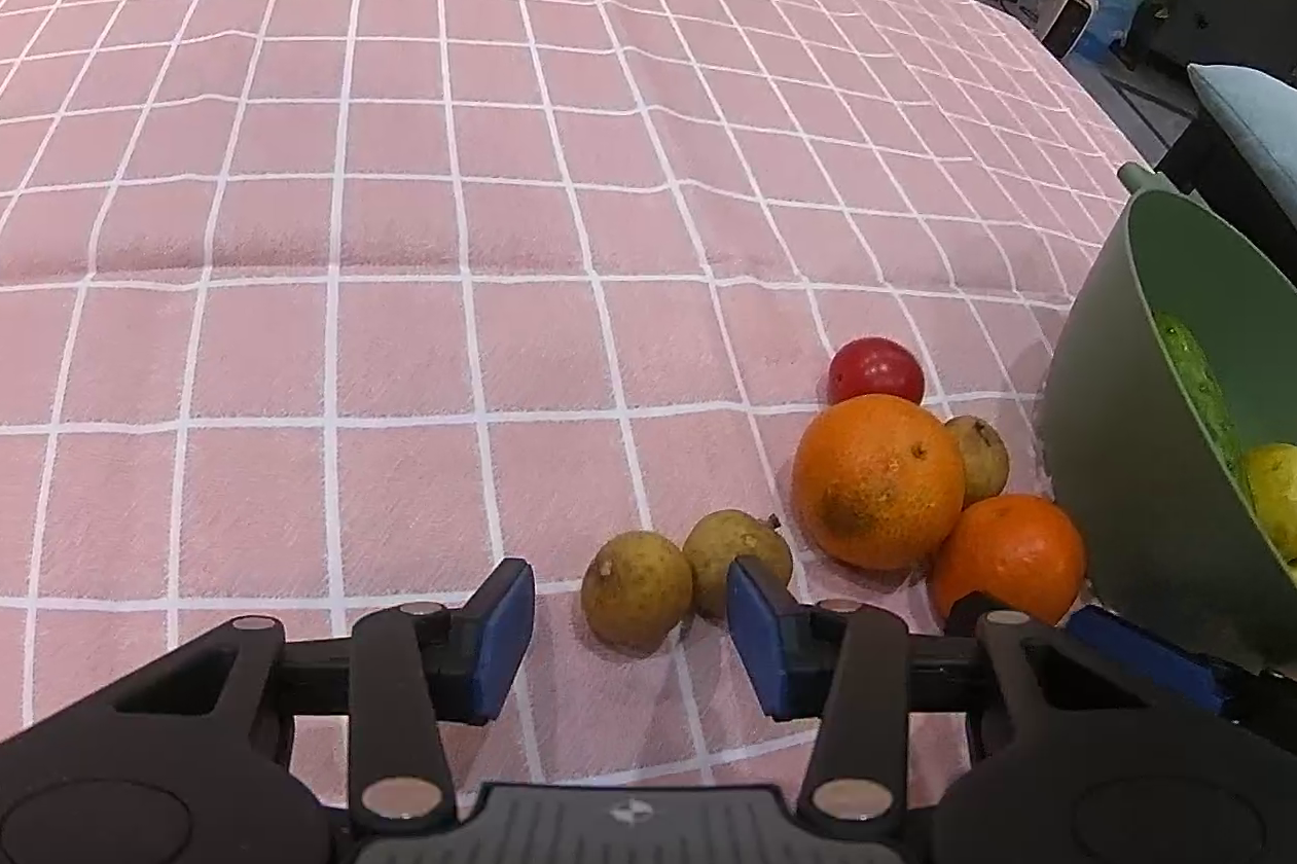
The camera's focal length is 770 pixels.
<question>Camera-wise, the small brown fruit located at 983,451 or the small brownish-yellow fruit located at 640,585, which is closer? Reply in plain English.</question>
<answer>Looking at the small brown fruit located at 983,451 and the small brownish-yellow fruit located at 640,585, the camera sits closer to the small brownish-yellow fruit.</answer>
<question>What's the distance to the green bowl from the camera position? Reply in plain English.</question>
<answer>The green bowl has a depth from the camera of 0.172 m.</answer>
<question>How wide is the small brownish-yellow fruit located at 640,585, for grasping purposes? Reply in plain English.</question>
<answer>To grasp the small brownish-yellow fruit located at 640,585, the gripper must open about 0.025 m.</answer>
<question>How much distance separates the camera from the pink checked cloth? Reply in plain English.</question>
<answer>The estimated depth of the pink checked cloth from the camera is 0.216 m.</answer>
